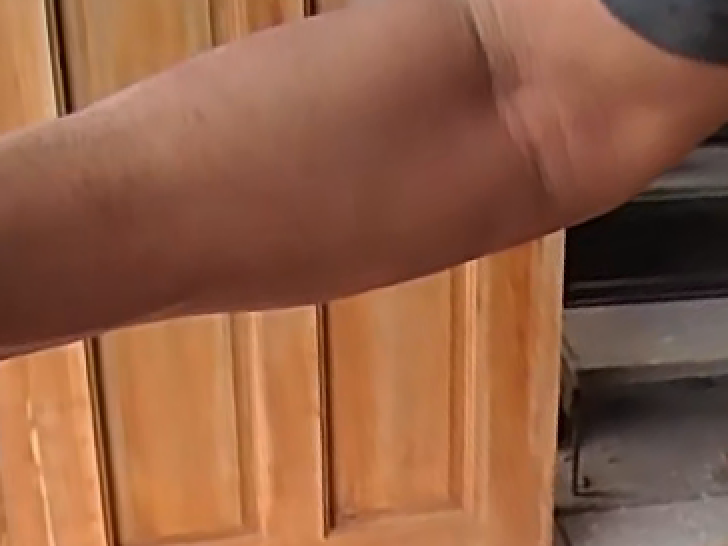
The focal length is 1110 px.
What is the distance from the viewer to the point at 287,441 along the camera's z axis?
140.7 cm

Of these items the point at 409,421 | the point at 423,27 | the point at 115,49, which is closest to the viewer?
the point at 423,27

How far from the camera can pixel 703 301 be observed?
1797 mm

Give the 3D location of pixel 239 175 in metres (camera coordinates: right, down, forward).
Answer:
(-0.036, -0.029, 0.324)

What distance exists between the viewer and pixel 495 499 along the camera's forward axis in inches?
58.29

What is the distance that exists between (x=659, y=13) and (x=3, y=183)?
0.185 metres

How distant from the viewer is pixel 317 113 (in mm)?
329

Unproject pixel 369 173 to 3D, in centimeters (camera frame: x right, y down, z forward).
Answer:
(0.2, -3.1, 33.9)

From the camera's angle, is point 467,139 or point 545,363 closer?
point 467,139

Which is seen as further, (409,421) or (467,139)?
(409,421)

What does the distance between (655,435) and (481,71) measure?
1561 mm

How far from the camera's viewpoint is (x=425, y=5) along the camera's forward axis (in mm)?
350

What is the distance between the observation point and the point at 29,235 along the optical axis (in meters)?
0.304

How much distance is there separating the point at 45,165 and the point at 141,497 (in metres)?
1.160

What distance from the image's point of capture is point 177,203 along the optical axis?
31.9cm

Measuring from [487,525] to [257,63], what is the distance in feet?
4.060

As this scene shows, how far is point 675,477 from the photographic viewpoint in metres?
1.730

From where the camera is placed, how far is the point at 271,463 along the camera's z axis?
1.416 meters

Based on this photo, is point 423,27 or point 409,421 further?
point 409,421

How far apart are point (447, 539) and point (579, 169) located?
1.187m

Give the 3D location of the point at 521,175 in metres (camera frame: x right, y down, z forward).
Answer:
(0.052, -0.032, 0.363)

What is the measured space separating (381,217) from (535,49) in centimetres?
7.1

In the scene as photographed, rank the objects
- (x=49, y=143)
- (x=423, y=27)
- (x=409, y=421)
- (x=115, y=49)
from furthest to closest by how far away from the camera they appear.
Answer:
(x=409, y=421), (x=115, y=49), (x=423, y=27), (x=49, y=143)
